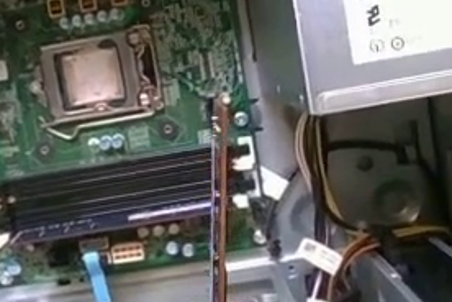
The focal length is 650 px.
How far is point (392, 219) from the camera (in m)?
0.401
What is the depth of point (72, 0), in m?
0.378
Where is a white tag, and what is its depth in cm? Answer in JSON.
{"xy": [323, 256], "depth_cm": 36.5}
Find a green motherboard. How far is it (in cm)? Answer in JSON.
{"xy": [72, 13], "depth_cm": 37.9}
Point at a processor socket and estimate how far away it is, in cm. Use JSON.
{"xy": [97, 79], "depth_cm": 37.8}
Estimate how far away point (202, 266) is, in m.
0.407
